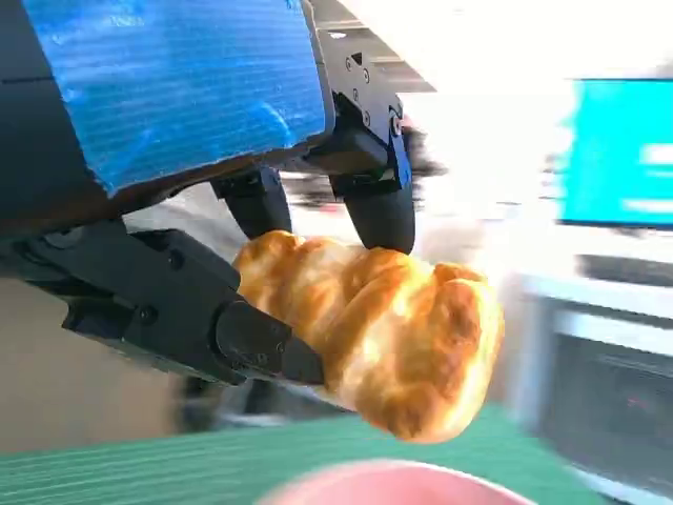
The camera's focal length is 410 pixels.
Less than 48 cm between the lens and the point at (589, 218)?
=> no
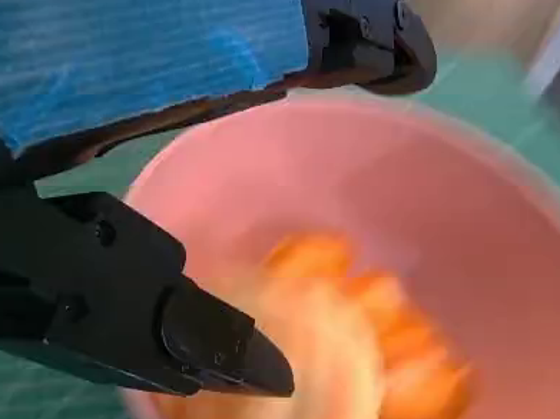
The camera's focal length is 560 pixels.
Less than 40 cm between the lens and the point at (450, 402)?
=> yes
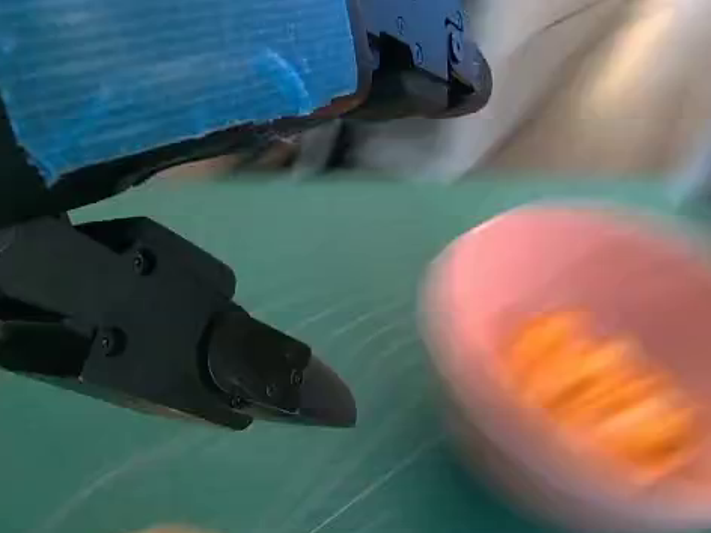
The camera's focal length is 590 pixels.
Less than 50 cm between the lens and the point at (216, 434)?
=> yes
